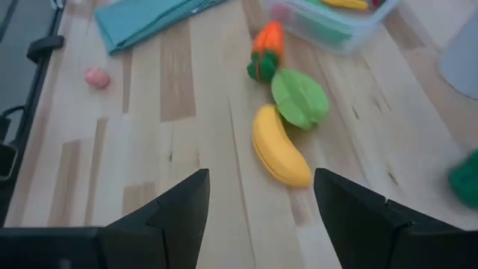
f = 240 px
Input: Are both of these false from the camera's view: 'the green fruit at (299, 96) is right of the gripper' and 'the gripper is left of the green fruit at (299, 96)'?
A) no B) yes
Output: A
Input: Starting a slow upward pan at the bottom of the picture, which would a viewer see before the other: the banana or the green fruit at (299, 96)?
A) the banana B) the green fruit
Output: A
